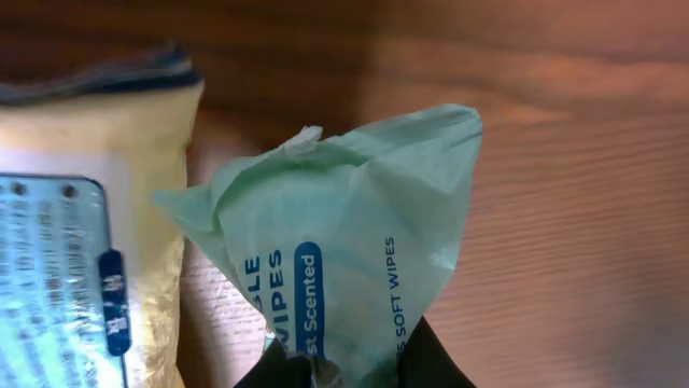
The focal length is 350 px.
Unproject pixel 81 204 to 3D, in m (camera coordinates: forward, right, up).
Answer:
(0.071, -0.055, -0.002)

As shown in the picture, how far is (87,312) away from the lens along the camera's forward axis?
0.258 feet

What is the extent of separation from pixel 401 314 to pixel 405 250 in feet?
0.039

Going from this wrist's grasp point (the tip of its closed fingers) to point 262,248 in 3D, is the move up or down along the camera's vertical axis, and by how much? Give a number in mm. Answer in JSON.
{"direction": "up", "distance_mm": 24}

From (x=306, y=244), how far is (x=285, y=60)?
74 millimetres

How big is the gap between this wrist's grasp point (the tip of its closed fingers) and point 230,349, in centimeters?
8.2

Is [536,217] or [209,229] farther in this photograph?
[536,217]

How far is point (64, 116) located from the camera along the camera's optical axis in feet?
0.223

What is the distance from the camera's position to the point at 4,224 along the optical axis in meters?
0.069

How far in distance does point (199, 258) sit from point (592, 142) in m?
0.171

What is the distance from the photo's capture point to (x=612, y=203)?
0.540ft

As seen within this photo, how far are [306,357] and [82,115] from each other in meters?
0.064

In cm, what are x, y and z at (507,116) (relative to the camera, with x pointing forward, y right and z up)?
(13.8, 6.4, 3.1)

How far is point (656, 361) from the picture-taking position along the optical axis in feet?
0.713

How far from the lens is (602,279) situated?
0.181 meters

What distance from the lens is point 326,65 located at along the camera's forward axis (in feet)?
0.387

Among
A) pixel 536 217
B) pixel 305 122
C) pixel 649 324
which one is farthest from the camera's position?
pixel 649 324

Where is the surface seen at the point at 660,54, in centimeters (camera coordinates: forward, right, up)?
(14.2, 12.8, 5.7)

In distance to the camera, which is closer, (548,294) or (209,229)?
(209,229)

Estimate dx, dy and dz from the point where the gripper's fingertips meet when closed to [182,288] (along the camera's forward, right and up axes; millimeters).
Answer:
(42, -64, -3)

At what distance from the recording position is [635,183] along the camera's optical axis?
0.164 m

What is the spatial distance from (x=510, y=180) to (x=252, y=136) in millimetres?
107

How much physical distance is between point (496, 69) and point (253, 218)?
0.110 m

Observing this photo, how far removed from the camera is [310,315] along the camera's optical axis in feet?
0.211

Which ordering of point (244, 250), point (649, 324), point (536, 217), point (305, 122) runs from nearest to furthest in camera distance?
point (244, 250) < point (305, 122) < point (536, 217) < point (649, 324)

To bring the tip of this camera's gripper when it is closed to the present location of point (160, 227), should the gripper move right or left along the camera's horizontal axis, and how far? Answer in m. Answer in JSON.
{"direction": "left", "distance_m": 0.044}

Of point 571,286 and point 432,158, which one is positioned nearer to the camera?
point 432,158
